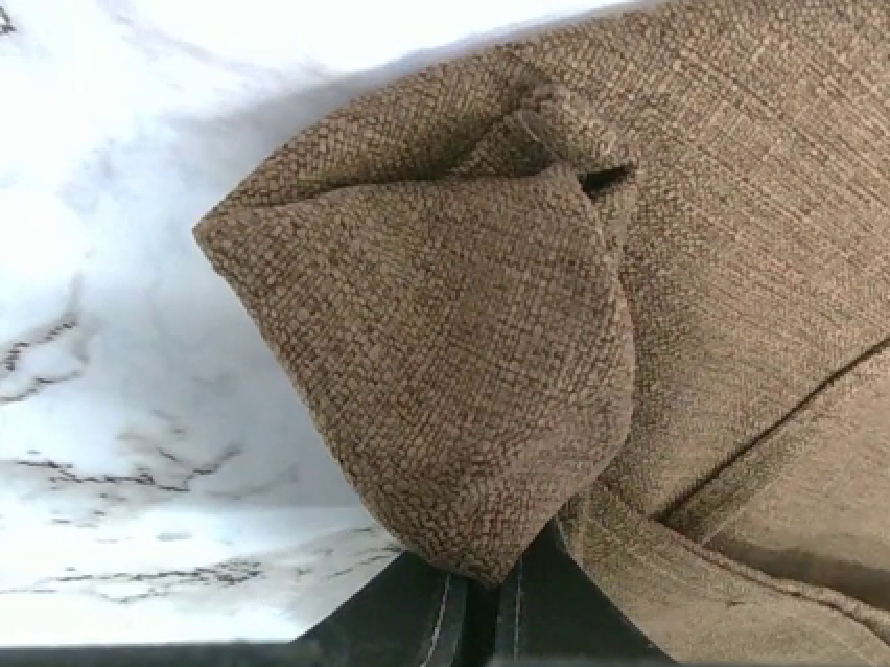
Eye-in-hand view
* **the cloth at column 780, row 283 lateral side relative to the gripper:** right
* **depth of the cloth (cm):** 13.4
